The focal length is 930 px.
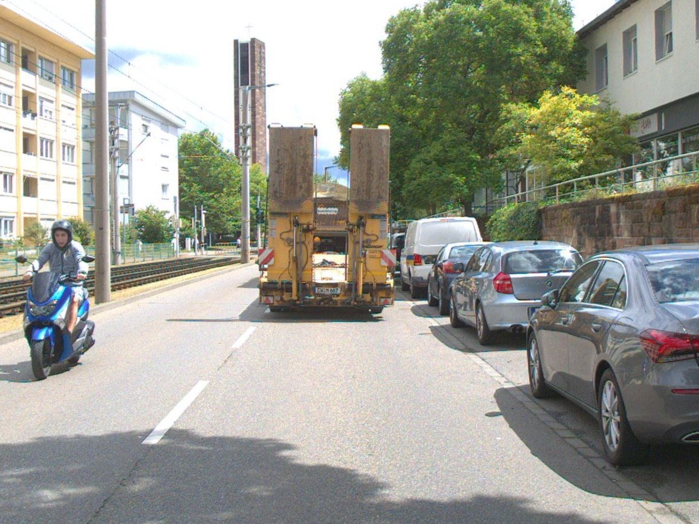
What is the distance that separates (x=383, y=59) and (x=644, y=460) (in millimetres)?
25290

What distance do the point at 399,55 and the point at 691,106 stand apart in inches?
384

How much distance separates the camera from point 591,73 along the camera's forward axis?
29.6 m

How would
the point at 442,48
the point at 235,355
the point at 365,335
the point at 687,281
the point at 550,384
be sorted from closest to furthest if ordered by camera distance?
1. the point at 687,281
2. the point at 550,384
3. the point at 235,355
4. the point at 365,335
5. the point at 442,48

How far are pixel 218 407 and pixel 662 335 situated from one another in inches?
163

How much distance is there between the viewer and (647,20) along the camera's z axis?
24.8m

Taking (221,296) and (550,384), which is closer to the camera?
(550,384)

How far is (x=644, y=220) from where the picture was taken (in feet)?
46.0

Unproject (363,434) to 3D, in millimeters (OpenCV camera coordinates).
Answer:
(116, 1295, 7411)

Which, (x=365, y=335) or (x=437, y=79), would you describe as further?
(x=437, y=79)

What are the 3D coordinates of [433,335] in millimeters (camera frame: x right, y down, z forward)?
(1345, 1110, 14919)

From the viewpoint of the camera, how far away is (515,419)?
8.15m

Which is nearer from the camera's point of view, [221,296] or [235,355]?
[235,355]

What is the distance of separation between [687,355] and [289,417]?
3521 mm

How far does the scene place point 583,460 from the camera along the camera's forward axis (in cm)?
670

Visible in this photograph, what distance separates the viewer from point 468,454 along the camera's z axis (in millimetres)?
6851

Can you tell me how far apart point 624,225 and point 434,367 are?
5427 millimetres

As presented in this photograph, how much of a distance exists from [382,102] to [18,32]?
36.6 metres

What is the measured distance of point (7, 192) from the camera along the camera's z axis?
58277mm

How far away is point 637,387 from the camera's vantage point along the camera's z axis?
19.7 feet

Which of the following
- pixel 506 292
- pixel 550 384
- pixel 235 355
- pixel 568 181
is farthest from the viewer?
pixel 568 181

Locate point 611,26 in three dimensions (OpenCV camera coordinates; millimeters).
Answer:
(7790, -6664, 27678)

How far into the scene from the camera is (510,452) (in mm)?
6848
